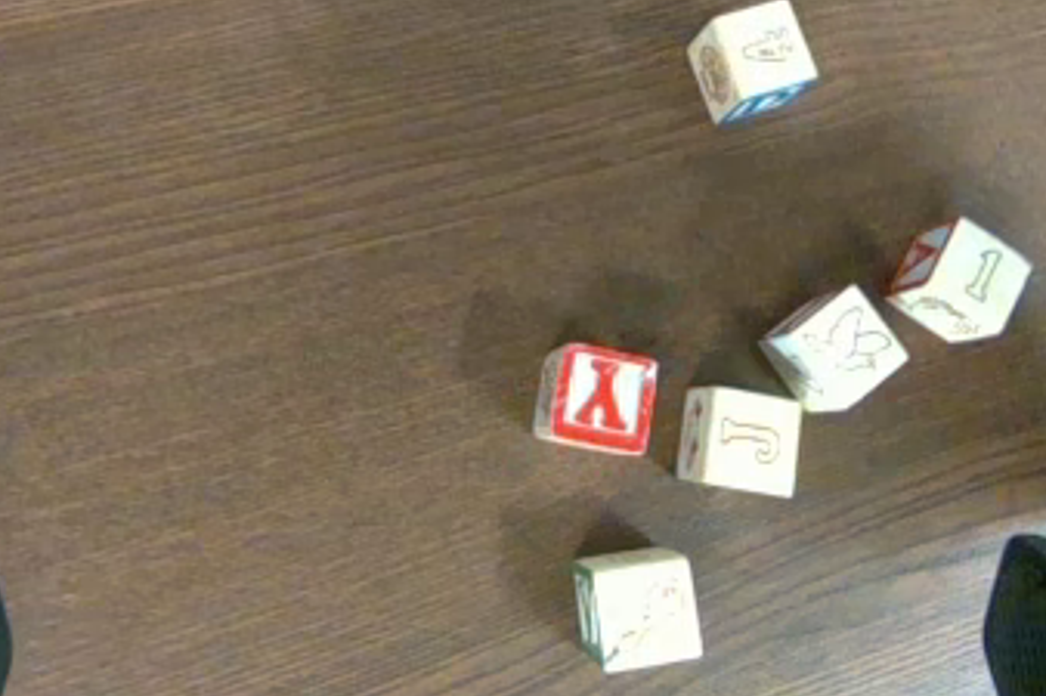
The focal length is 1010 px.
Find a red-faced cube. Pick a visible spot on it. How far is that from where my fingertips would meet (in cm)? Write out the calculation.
Where the fingertips would meet: at (496, 598), depth ≈ 9.5 cm
Red-faced cube: at (595, 406), depth ≈ 31.1 cm
Ahead = object depth - fingertip depth = 31.1 - 9.5 = 21.6 cm
Right of the fingertips ≈ 2.8 cm
Down from the fingertips ≈ 1.7 cm
Distance = sqrt(ahead^2 + right^2 + down^2) = sqrt(21.6^2 + 2.8^2 + 1.7^2) = 21.8 cm
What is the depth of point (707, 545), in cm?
33.9
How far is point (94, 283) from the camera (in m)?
0.328
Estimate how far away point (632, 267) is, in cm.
35.5
